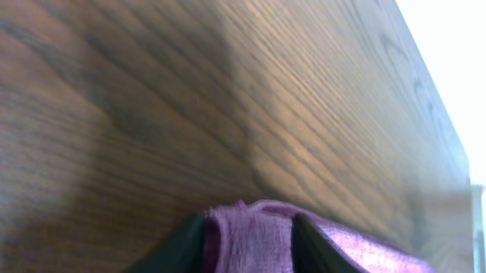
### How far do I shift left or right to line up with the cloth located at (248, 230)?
right 0.3 cm

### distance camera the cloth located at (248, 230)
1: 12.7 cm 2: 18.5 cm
1

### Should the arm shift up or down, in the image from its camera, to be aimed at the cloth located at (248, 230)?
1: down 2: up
1

